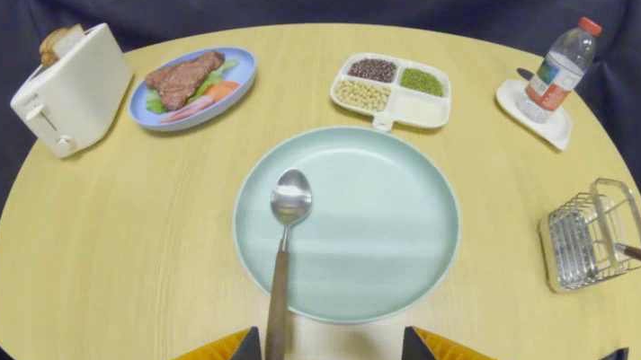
- How far does the camera sit from the spoon at (283,257)? No need to be exact. Answer in a sentence.
- The spoon at (283,257) sits about 22 cm away.
- I'm wondering how far the spoon at (283,257) is from the pale green plate at (378,239). No need to be exact. Tell me briefly.
- Close to 9 cm.
- Looking at this photo, what's the depth of the pale green plate at (378,239)? No need to be exact. Tell me briefly.
- 25 cm, roughly.
- How far does the camera sit from pixel (324,228)? No need to be exact. Answer in a sentence.
- Pixel (324,228) sits about 26 cm away.
